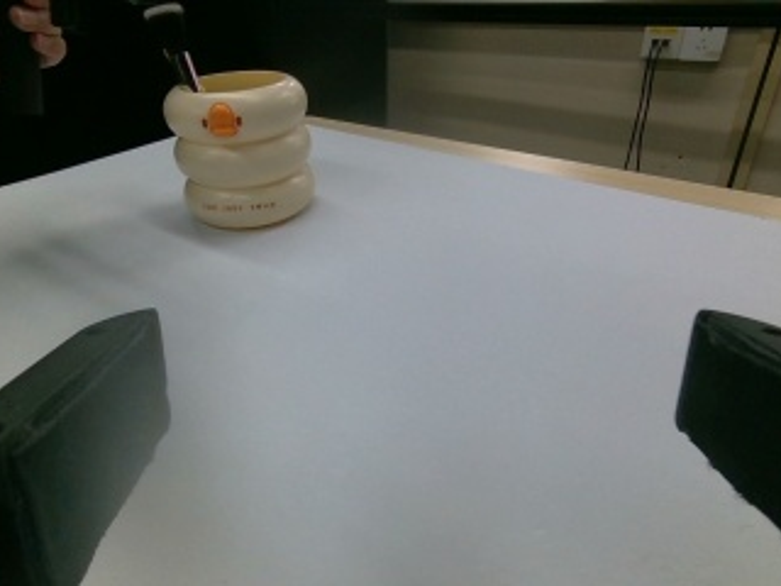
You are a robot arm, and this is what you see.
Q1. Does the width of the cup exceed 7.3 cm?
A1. Yes

